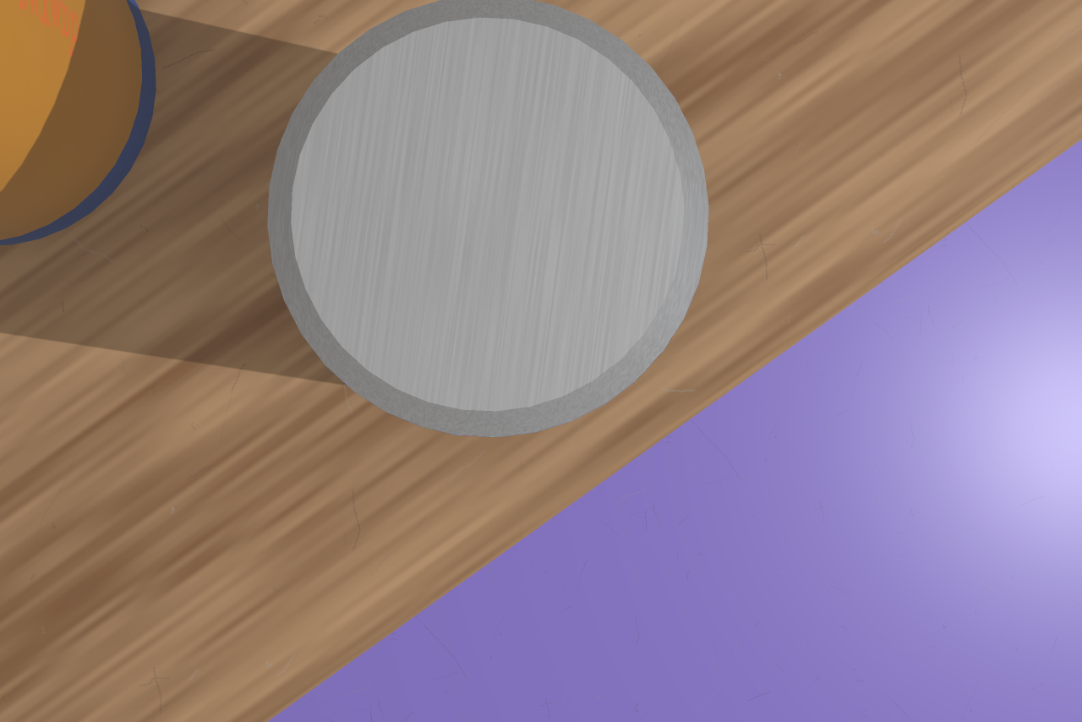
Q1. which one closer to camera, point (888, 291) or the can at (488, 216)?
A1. Looks like the can at (488, 216).

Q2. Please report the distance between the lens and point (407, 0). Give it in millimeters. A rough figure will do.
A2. The camera is 402 mm from point (407, 0).

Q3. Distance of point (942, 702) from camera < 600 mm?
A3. No.

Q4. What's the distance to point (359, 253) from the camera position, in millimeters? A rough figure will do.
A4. About 281 mm from the camera.

